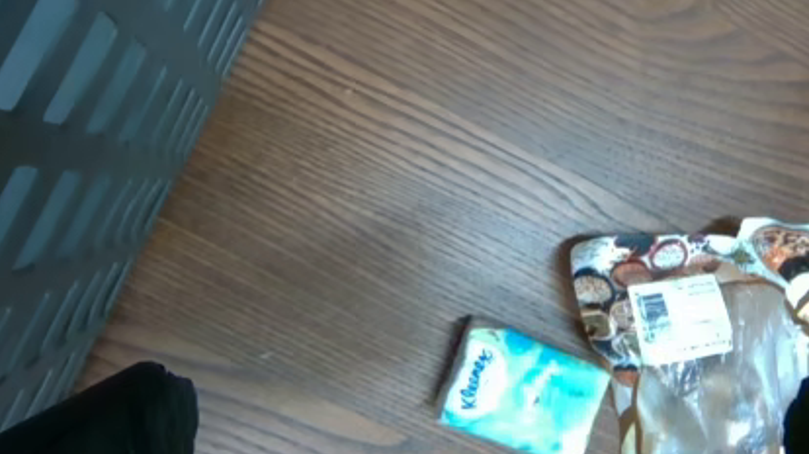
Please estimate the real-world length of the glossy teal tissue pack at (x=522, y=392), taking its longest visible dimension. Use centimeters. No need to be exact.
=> 7 cm
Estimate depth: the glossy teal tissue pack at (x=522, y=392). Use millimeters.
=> 309 mm
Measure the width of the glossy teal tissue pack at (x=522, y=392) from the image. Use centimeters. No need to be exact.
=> 5 cm
